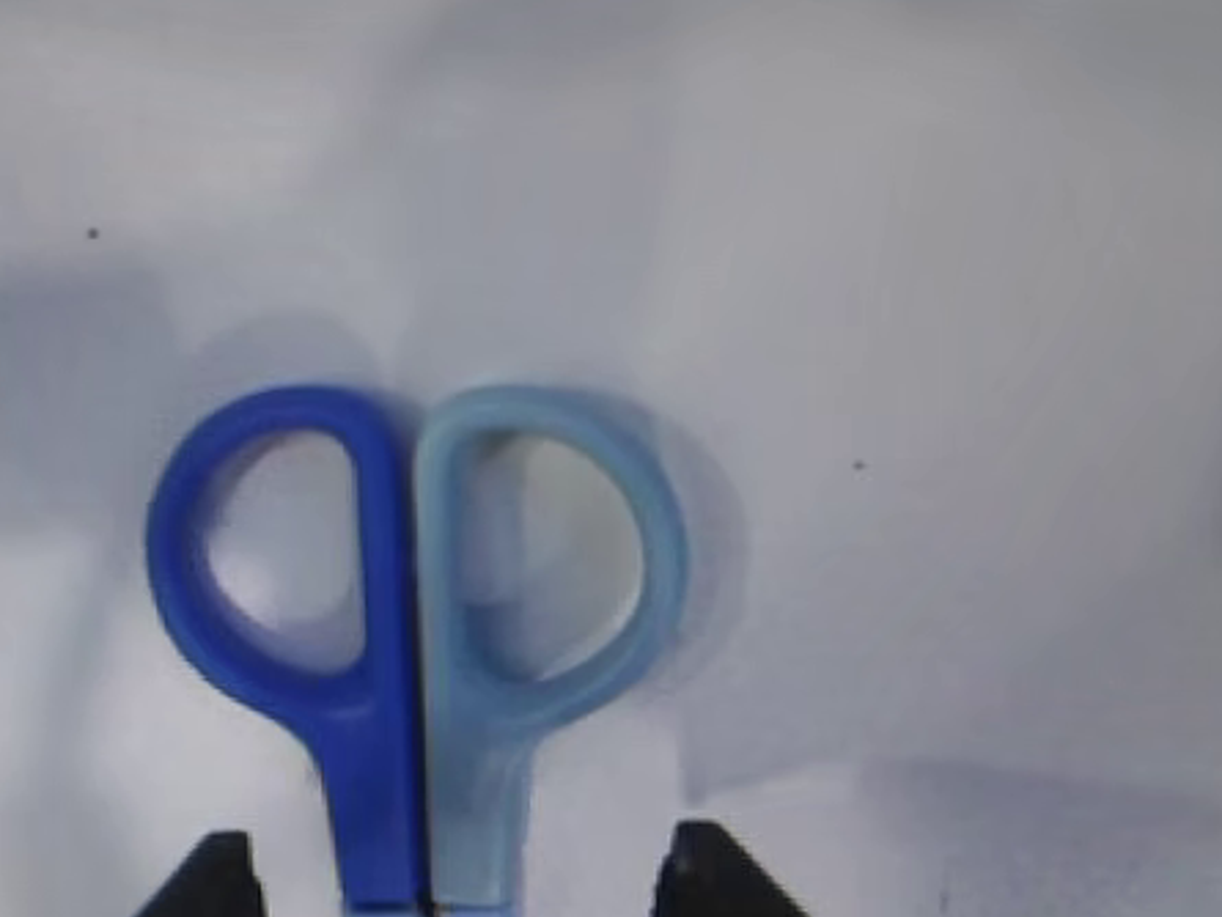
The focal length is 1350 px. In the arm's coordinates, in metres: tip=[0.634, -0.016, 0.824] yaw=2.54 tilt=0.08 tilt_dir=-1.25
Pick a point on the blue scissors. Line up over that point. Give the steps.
Blue scissors: pixel (416, 663)
Spot straight below the gripper: (456, 770)
Error right in the image: about -0.004 m
Error up in the image: about 0.011 m
Image right, in the arm's axes = (cos(yaw), sin(yaw)) = (cos(2.54), sin(2.54)) = (-0.824, 0.566)
Image up, in the arm's axes = (-sin(yaw), cos(yaw)) = (-0.566, -0.824)
Move = error right * image right + error up * image up = -0.004 * (-0.824, 0.566) + 0.011 * (-0.566, -0.824) = (-0.003, -0.011) m
Target = tip + move = (0.634, -0.016) + (-0.003, -0.011) = (0.631, -0.027) m
Length of the move = sqrt((-0.003)^2 + (-0.011)^2) = 0.011 m
Already lined up (within 0.02 m)? 0.011 < 0.02, so yes
